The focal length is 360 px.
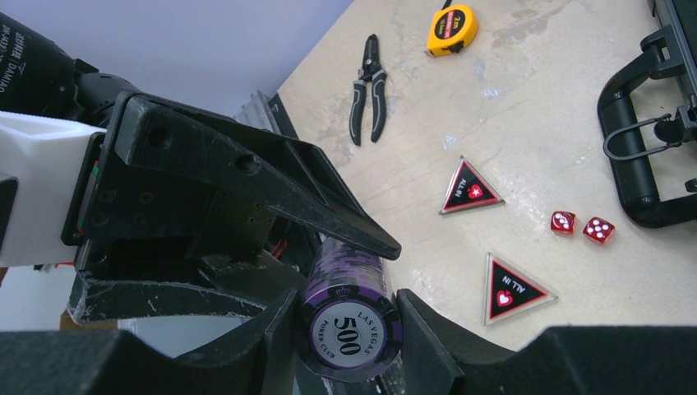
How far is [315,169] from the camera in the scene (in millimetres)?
195

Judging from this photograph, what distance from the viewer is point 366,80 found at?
0.521 metres

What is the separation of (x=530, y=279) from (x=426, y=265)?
0.352 feet

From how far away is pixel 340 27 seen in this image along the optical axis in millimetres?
602

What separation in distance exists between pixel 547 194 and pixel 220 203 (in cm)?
30.0

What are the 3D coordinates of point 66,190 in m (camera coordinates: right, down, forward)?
(-0.108, -0.004, 0.132)

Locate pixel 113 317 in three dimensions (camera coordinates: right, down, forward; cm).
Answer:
(-9.9, 4.7, 14.5)

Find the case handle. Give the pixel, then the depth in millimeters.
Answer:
(633, 140), 288 millimeters

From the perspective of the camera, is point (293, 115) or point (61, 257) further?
point (293, 115)

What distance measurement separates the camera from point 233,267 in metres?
0.183

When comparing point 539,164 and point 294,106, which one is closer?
point 539,164

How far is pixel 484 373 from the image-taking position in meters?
0.049

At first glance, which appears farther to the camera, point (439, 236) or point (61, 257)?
point (439, 236)

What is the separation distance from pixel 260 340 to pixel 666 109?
37.5 centimetres

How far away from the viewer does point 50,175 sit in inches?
4.98

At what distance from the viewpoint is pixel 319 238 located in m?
0.513

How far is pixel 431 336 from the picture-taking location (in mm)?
83

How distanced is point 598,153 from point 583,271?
0.108 metres
